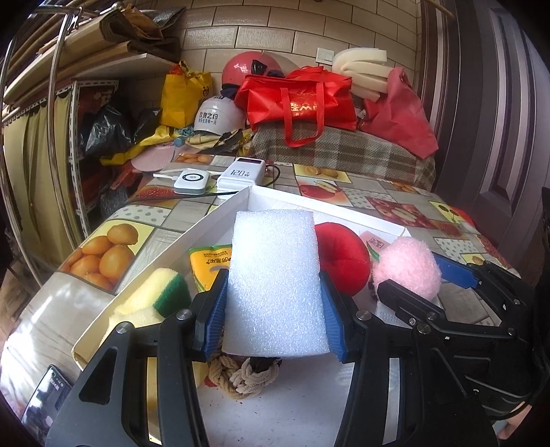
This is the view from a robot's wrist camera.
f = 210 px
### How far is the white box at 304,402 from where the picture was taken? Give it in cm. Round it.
11 centimetres or so.

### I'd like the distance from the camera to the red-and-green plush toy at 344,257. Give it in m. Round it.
It's about 0.15 metres away.

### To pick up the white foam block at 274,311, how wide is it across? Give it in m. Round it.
That'd be about 0.05 metres.

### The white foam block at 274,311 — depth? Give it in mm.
It's about 97 millimetres away.

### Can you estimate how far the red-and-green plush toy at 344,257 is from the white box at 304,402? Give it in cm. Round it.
Approximately 11 centimetres.

